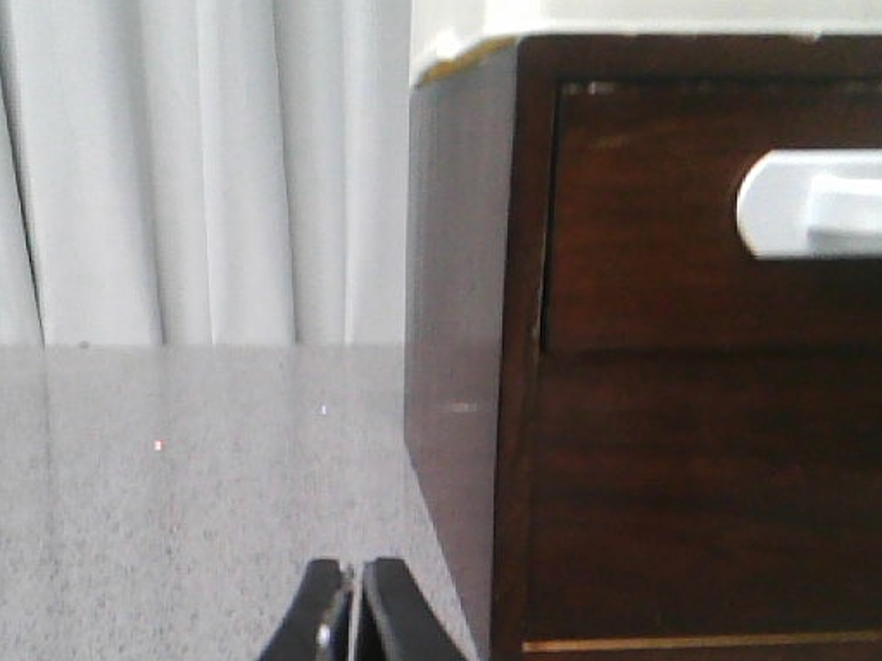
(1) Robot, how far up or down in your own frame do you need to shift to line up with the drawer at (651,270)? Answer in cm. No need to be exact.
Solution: 1 cm up
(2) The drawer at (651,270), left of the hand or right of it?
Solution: Right
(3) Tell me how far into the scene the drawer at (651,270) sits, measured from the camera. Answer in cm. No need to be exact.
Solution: 26 cm
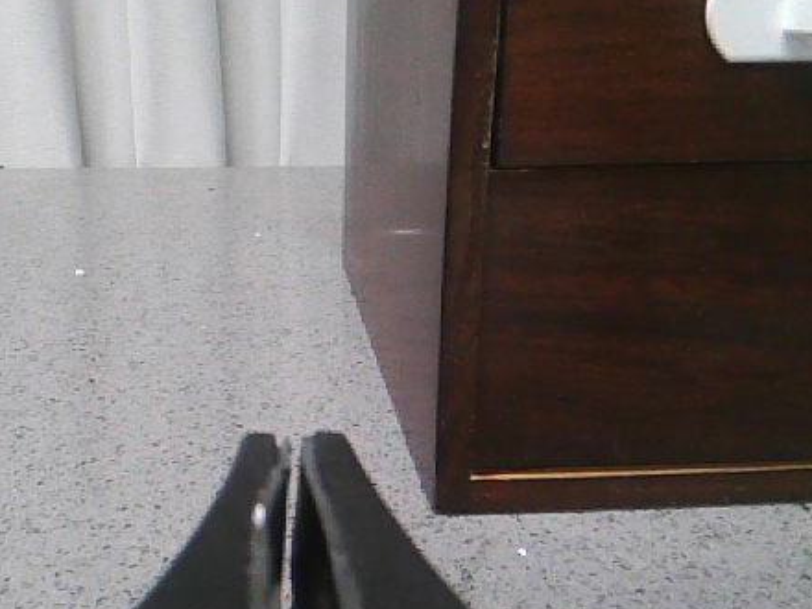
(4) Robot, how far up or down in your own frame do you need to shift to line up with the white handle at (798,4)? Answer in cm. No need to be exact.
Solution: 4 cm up
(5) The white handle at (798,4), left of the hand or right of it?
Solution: Right
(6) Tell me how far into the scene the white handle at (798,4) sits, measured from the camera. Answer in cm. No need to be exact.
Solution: 25 cm
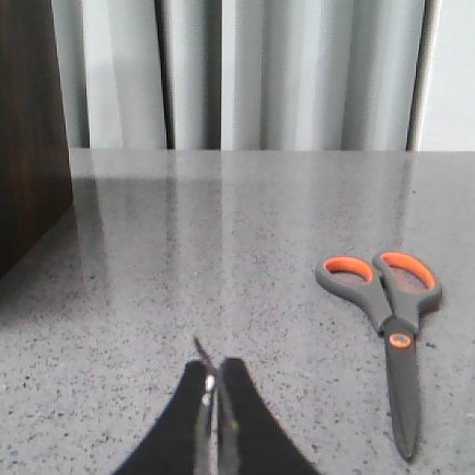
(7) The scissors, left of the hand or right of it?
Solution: Right
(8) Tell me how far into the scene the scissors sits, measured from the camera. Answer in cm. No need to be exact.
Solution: 32 cm
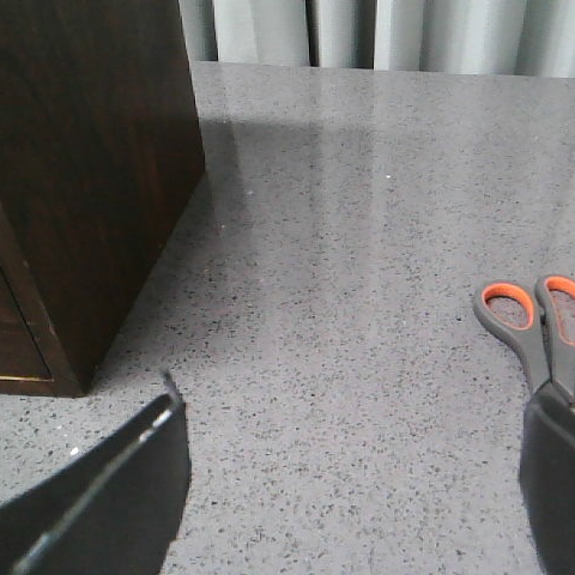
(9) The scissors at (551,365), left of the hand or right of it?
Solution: Right
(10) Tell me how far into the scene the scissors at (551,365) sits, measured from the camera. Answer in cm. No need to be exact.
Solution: 34 cm
